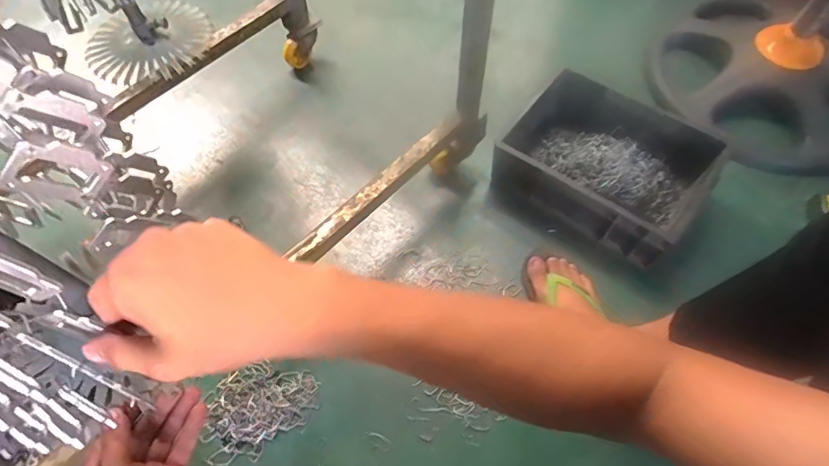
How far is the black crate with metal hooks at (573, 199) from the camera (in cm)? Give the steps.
Edges: (517, 120), (697, 213)
True size: about 37.8 cm
Size in the image = sqrt((697 - 517)^2 + (213 - 120)^2) = 203 px
Focal length: about 480 px
Distance from the camera = focal length * true size / size in the image = 480 * 37.8 / 203 = 89.4 cm
